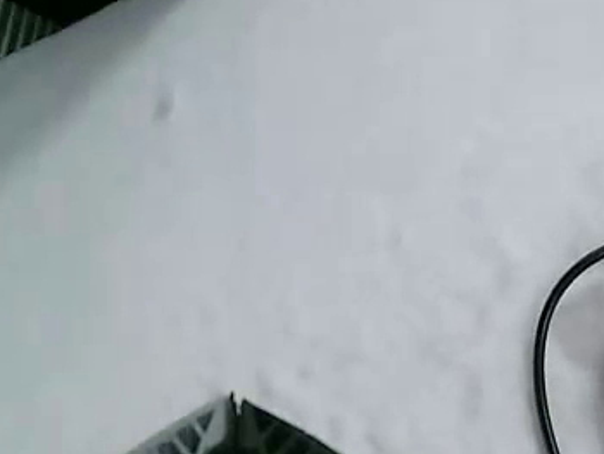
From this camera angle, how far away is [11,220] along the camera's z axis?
0.349 m

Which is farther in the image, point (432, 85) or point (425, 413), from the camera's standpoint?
point (432, 85)

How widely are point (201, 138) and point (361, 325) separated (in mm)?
115

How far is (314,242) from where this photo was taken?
28.2 cm

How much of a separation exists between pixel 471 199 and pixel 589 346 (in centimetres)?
6.4

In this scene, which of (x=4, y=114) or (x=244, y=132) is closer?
(x=244, y=132)

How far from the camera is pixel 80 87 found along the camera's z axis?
37.5 cm

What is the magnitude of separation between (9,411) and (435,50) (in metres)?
0.215

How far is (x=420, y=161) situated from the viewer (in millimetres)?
283

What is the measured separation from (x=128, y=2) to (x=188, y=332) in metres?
0.191

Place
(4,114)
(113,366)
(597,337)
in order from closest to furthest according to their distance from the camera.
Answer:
(597,337), (113,366), (4,114)

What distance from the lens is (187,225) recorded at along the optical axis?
0.309 meters

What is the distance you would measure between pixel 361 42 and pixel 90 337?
160 mm

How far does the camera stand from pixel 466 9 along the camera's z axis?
31.1 cm

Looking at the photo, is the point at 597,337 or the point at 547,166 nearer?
the point at 597,337

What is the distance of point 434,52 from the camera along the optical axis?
1.003 ft

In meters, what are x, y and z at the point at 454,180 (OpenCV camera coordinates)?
(0.052, -0.016, 0.274)

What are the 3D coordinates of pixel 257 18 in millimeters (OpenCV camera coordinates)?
(-20, -92, 352)

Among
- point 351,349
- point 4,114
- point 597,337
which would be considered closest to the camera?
point 597,337

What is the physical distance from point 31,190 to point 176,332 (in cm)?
11.5

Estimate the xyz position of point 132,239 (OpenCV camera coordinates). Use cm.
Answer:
(-6.9, 0.5, 31.7)

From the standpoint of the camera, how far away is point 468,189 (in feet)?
0.888

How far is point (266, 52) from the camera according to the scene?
13.35 inches
